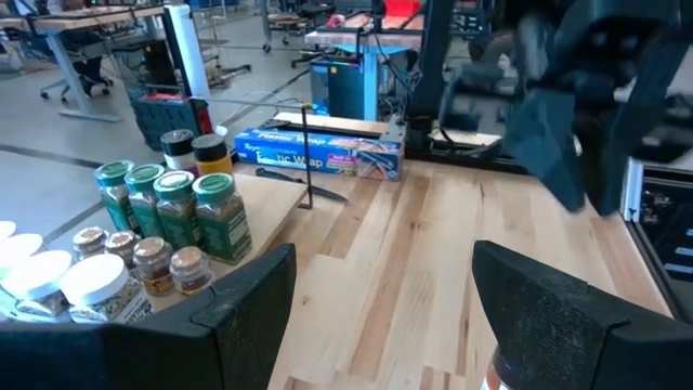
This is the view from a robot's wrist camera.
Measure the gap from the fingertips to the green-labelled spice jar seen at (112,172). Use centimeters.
Distance from the claw tips to the green-labelled spice jar seen at (112,172) is estimated at 43.2 cm.
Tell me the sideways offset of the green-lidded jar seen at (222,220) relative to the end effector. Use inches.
Relative to the jaws, the side-to-side position of the green-lidded jar seen at (222,220) is 6.1 in to the left.
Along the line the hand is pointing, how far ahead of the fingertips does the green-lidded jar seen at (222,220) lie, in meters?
Looking down the gripper's axis, the fingertips are behind the green-lidded jar seen at (222,220) by 0.267 m.
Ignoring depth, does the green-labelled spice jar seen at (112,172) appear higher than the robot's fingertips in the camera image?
Yes.
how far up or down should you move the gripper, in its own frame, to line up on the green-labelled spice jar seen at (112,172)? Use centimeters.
The up/down move of the end effector in its own frame that lines it up with the green-labelled spice jar seen at (112,172) is 5.9 cm down.
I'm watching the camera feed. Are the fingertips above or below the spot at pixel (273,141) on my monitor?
The fingertips appear below the spot at pixel (273,141) in the image.
